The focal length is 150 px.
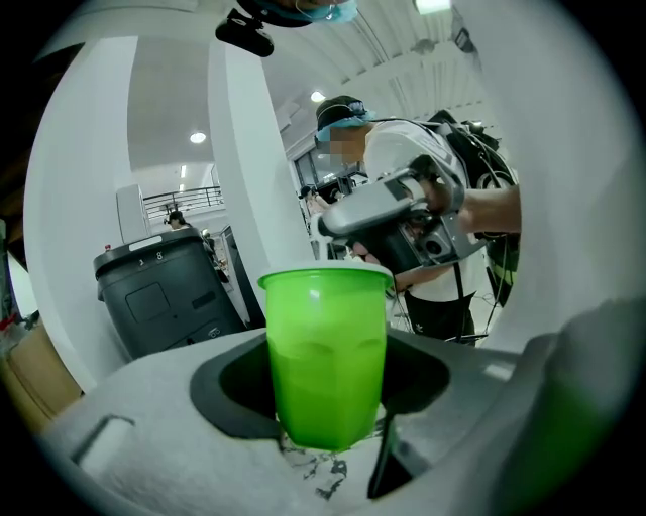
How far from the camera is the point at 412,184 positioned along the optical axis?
12.4cm

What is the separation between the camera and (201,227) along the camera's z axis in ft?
11.874

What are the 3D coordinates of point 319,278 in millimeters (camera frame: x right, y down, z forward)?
(-2, 9, 60)

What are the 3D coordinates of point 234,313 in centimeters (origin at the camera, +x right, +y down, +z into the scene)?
(-47.1, 30.3, 71.2)

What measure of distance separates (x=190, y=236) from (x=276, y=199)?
1.427ft

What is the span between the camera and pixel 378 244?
0.152 meters

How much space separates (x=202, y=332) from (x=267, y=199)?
630 millimetres

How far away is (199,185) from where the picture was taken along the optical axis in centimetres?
379.0

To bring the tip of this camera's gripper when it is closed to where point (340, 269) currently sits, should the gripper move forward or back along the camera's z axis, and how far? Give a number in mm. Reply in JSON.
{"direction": "back", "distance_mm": 49}

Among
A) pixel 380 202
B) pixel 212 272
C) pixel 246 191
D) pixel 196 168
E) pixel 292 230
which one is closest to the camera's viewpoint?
pixel 380 202

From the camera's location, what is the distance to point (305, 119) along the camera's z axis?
3.744 meters

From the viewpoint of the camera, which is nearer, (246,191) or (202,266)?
(246,191)

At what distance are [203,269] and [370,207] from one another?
77.4 centimetres

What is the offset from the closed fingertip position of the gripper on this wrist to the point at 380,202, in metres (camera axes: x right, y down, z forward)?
(0.037, -0.098, 0.005)

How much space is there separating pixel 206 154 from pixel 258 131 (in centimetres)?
517.1

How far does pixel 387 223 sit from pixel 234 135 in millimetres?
554

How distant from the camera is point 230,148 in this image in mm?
410

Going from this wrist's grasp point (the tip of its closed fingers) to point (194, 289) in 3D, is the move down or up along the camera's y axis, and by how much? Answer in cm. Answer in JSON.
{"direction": "down", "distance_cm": 9.0}

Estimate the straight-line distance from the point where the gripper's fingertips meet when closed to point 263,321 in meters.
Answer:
1.155

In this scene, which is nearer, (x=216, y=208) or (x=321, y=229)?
(x=321, y=229)

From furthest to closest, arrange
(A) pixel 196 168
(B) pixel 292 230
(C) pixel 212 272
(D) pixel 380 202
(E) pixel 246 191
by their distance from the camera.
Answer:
1. (A) pixel 196 168
2. (C) pixel 212 272
3. (B) pixel 292 230
4. (E) pixel 246 191
5. (D) pixel 380 202

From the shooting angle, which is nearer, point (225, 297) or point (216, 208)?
point (225, 297)

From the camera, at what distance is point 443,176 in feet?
0.372

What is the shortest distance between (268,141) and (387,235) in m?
0.584

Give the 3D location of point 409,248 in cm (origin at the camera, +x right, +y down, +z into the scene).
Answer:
(9.6, -1.0, 15.9)

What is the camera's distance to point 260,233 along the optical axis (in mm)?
449

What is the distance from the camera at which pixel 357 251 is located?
157mm
